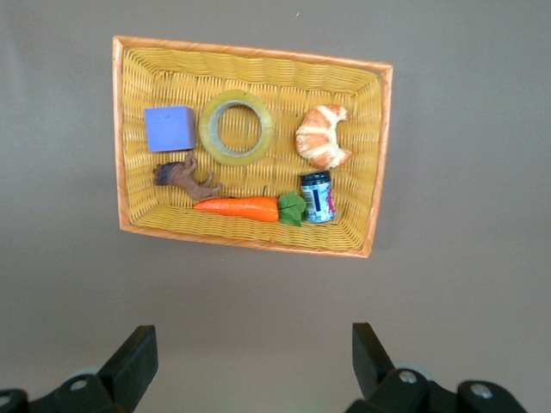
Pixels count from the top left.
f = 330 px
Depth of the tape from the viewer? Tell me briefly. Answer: Maybe 48.8 cm.
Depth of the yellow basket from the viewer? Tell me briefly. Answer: Maybe 51.3 cm.
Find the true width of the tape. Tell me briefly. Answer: Roughly 11.1 cm.
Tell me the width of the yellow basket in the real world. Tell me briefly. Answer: Around 39.3 cm across.
